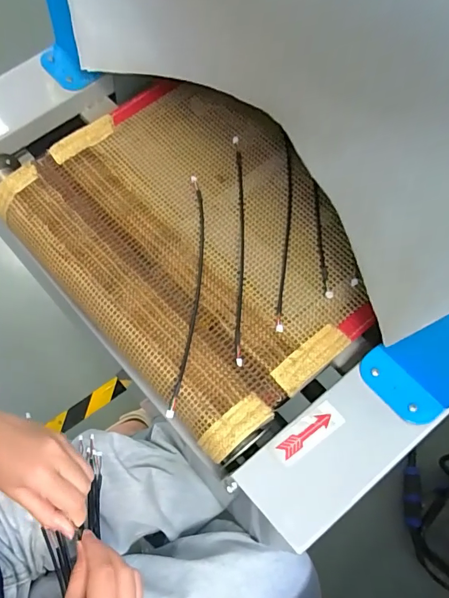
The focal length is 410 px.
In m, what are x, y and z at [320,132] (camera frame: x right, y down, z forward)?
(0.078, -0.137, 0.420)

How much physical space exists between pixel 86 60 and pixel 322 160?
0.969 ft

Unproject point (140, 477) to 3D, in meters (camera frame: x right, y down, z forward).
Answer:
(-0.099, 0.212, 0.447)

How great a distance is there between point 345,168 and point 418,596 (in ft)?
3.032

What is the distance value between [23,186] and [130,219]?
137 millimetres

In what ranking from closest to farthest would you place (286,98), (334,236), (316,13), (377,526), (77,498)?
(77,498) → (316,13) → (286,98) → (334,236) → (377,526)

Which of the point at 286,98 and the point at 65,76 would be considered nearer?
the point at 286,98

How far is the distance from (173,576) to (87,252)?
0.362 meters

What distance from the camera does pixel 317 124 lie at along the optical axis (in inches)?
16.51

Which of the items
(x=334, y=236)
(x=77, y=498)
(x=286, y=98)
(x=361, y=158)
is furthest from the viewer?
(x=334, y=236)

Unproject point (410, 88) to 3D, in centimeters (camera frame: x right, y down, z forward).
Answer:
(10.7, -12.0, 30.7)

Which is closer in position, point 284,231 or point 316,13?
point 316,13

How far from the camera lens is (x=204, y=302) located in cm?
43.0

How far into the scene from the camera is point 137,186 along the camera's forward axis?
50.1 cm

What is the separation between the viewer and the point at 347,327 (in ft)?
1.435

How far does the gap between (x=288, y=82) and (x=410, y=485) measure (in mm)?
932

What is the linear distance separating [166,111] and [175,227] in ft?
0.563

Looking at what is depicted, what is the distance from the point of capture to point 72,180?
494 millimetres

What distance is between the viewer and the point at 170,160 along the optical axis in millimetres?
523

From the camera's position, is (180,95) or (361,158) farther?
(180,95)

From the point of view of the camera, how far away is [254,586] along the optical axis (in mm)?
390

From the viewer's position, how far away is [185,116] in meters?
0.558

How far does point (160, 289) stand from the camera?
432 millimetres
